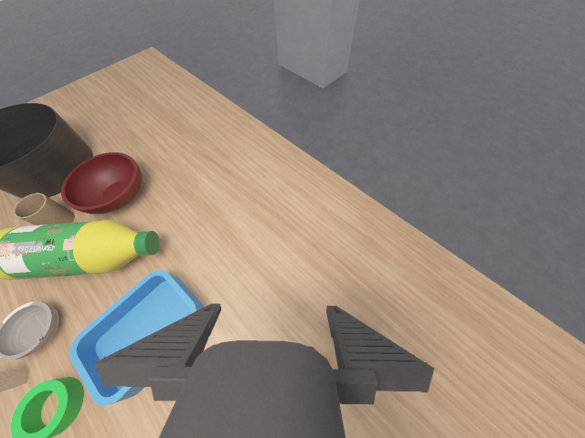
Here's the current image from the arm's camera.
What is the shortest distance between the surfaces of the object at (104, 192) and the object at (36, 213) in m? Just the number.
0.013
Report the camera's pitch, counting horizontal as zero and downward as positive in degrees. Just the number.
62
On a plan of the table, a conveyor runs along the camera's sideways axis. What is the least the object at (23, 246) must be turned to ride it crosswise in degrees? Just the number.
89
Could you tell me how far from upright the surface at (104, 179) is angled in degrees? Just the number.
53
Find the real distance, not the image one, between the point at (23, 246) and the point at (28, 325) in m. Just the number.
0.098
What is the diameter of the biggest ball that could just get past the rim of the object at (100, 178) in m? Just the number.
0.092
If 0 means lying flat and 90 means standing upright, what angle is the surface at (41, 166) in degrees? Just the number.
87
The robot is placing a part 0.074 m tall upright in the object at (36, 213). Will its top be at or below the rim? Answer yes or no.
no
